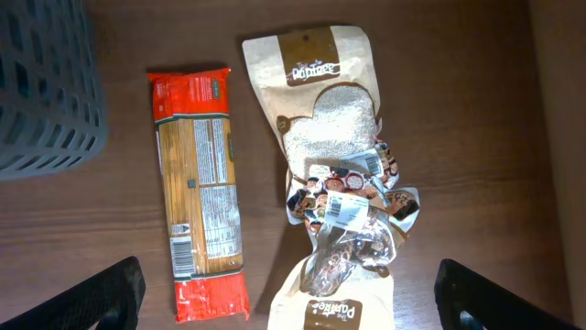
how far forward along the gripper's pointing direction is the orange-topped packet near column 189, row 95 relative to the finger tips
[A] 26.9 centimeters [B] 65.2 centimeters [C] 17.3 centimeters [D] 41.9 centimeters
[A] 26.9 centimeters
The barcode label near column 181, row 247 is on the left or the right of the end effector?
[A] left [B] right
[A] left
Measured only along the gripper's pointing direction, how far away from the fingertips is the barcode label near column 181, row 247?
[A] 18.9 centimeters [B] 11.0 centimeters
[A] 18.9 centimeters
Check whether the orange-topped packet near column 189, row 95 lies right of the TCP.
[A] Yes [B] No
[B] No
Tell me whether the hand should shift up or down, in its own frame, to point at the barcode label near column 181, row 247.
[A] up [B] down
[B] down
